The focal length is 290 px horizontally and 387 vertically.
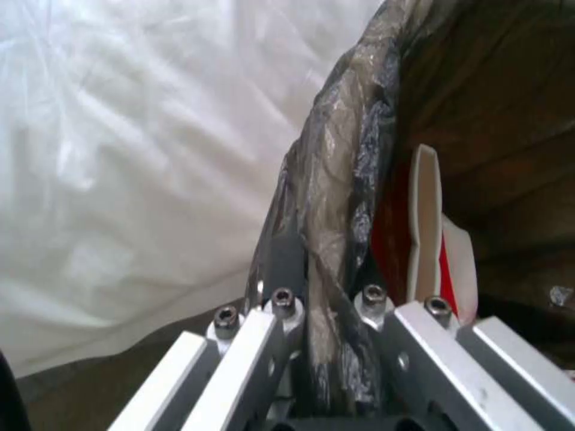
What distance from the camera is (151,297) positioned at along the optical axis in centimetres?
33.0

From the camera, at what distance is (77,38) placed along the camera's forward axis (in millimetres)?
221

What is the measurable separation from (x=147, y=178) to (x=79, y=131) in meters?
0.059

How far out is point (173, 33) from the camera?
0.770 feet

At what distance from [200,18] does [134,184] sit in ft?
0.410

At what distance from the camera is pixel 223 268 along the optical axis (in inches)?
13.50

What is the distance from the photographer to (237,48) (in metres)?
0.251

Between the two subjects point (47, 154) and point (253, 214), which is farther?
point (253, 214)

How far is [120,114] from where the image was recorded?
0.244m

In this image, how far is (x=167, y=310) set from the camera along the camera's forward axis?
364 millimetres

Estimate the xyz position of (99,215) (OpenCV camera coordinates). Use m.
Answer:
(-0.174, -0.001, 0.269)

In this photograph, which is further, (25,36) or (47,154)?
(47,154)

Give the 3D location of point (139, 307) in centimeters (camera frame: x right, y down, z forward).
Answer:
(-16.9, 7.8, 33.3)

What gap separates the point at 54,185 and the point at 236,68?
17.6cm

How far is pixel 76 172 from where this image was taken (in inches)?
9.84

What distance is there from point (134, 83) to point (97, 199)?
3.44 inches

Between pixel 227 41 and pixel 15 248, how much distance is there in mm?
239

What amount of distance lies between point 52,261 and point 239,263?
0.601 feet

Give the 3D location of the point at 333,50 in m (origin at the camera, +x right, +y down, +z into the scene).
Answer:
(0.045, -0.117, 0.272)

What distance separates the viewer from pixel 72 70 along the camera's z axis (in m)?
0.227

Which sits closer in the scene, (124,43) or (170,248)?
(124,43)

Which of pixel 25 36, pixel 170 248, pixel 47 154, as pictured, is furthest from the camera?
pixel 170 248

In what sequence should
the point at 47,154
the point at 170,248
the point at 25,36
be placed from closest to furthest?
the point at 25,36 → the point at 47,154 → the point at 170,248
